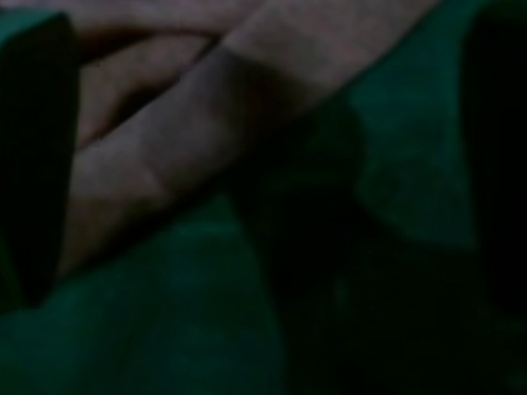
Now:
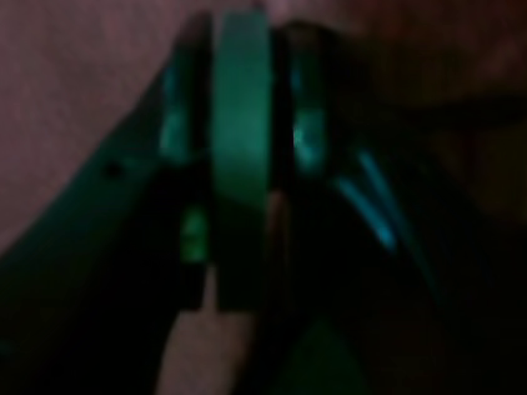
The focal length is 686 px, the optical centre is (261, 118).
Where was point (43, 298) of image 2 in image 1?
on the gripper
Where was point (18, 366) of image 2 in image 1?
on the gripper
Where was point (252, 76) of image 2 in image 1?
moved
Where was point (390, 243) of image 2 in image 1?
on the gripper
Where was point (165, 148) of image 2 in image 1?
on the gripper
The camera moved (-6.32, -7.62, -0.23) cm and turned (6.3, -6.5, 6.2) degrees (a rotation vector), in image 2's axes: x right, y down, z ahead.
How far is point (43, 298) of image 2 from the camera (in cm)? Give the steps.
In image 1: it moves with the camera, so can't triangulate
Depth by eye: about 6.3 cm
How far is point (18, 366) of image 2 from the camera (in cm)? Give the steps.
In image 1: it moves with the camera, so can't triangulate
Depth by eye: about 5.5 cm
